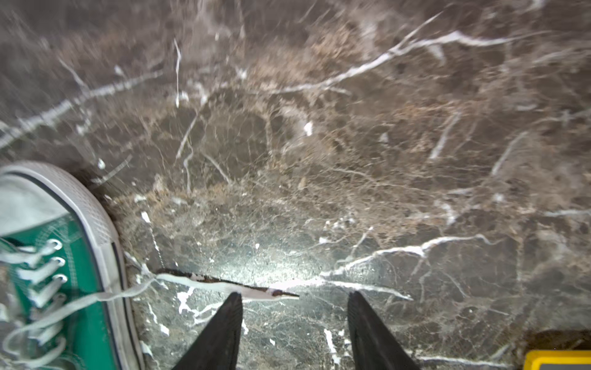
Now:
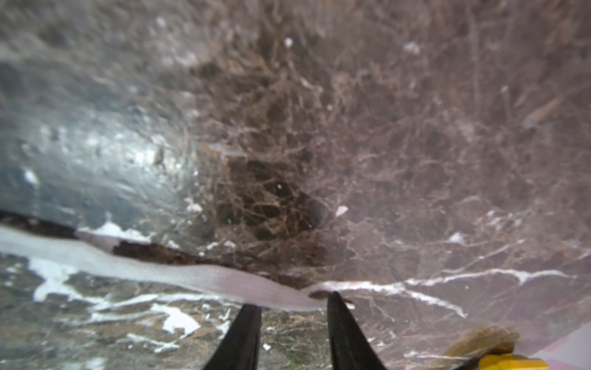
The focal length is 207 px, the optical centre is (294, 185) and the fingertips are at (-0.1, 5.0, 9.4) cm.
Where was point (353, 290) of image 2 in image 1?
[294, 287]
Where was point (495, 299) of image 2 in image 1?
[420, 275]
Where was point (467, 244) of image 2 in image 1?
[334, 241]
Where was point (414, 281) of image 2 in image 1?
[325, 273]
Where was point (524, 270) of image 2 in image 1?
[408, 245]
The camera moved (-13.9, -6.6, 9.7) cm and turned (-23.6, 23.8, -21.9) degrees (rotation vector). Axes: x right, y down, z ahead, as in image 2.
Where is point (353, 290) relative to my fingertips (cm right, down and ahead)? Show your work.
Same point in image 1: (294, 287)
Lens distortion: small
Corrected for the turn = (294, 287) rotated by (23.6, -23.8, 21.9) degrees = (185, 177)
Disparity in x = 185 - 353 = -168 px
Pixels from centre = 185 - 294 = -109 px
Depth = (focal length · move right - pixels from centre · move ahead) / disparity = (207 · (-13.9) - (-109) · 9.7) / (-168) = (-2877.3 - (-1057.3)) / (-168) = -1820 / (-168) = 10.8 cm
Right of the camera ≈ 3.1 cm
Down from the camera ≈ 5.1 cm
Offset = (right, down, depth) - fingertips = (3.1, 5.1, 10.8) - (-0.1, 5.0, 9.4) = (3.2, 0.1, 1.4) cm
Between the fingers? maybe
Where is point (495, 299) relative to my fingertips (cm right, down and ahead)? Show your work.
Same point in image 1: (420, 275)
Lens distortion: small
Corrected for the turn = (420, 275) rotated by (23.6, -23.8, 21.9) degrees = (297, 198)
Disparity in x = 297 - 495 = -198 px
Pixels from centre = 297 - 294 = 3 px
Depth = (focal length · move right - pixels from centre · move ahead) / disparity = (207 · (-13.9) - 3 · 9.7) / (-198) = (-2877.3 - 29.1) / (-198) = -2906.4 / (-198) = 14.7 cm
Right of the camera ≈ 14.4 cm
Down from the camera ≈ 7.6 cm
Offset = (right, down, depth) - fingertips = (14.4, 7.6, 14.7) - (-0.1, 5.0, 9.4) = (14.5, 2.6, 5.3) cm
Between the fingers? no
